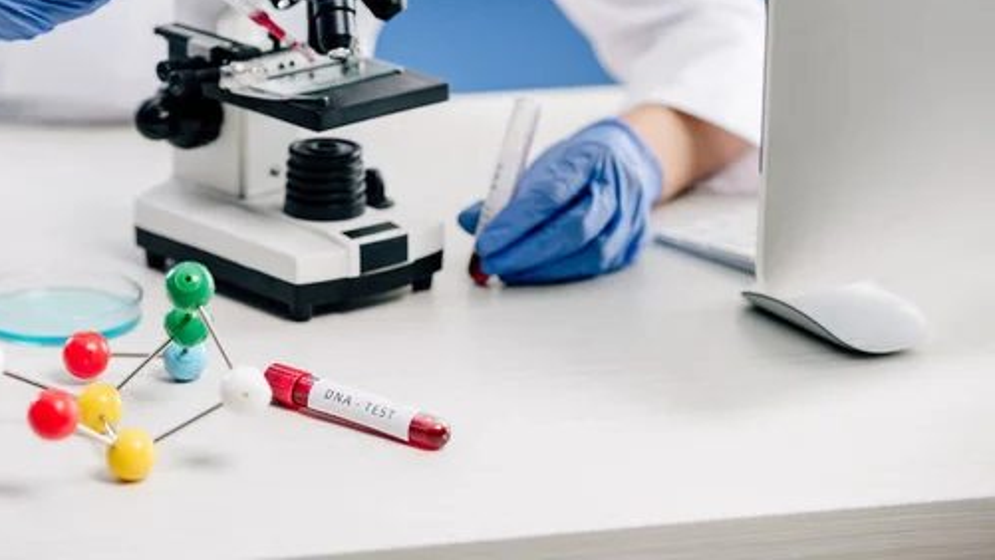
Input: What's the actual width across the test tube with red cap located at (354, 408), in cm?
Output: 1.9 cm.
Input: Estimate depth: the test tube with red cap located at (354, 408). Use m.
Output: 1.296 m.
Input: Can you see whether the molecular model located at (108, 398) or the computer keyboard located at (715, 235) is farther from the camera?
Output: The computer keyboard.
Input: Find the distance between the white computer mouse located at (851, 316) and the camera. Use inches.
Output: 55.3 in.
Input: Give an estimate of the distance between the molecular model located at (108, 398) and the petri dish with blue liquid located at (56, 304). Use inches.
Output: 6.8 in.
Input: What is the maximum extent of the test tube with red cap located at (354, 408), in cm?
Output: 9.7 cm.
